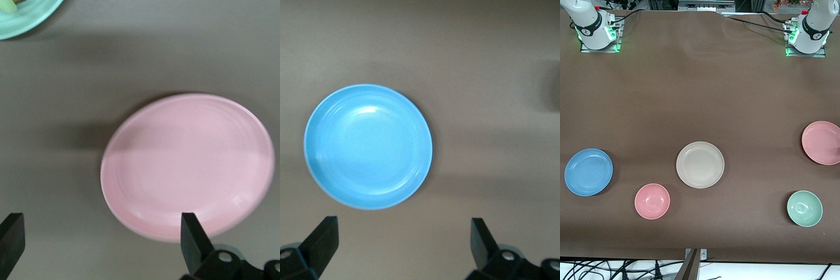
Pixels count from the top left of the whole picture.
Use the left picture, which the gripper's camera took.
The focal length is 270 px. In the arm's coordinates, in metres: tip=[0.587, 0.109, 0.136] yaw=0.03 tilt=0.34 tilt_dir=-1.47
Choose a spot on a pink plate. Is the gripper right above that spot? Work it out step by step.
Pink plate: pixel (187, 164)
Going straight down, the gripper lands at: (107, 119)
Gap right in the picture ≈ 0.096 m
Gap up in the picture ≈ -0.061 m
Picture right, in the arm's axes = (cos(yaw), sin(yaw)) = (cos(0.03), sin(0.03)) = (1.000, 0.030)
Picture up, in the arm's axes = (-sin(yaw), cos(yaw)) = (-0.030, 1.000)
Move = gap right * picture right + gap up * picture up = 0.096 * (1.000, 0.030) + (-0.061) * (-0.030, 1.000) = (0.098, -0.058) m
New position = tip + move = (0.587, 0.109) + (0.098, -0.058) = (0.685, 0.051) m
Length of the move = sqrt(0.098^2 + (-0.058)^2) = 0.114 m
Lined up (within 0.02 m)? 0.114 >= 0.02, so no
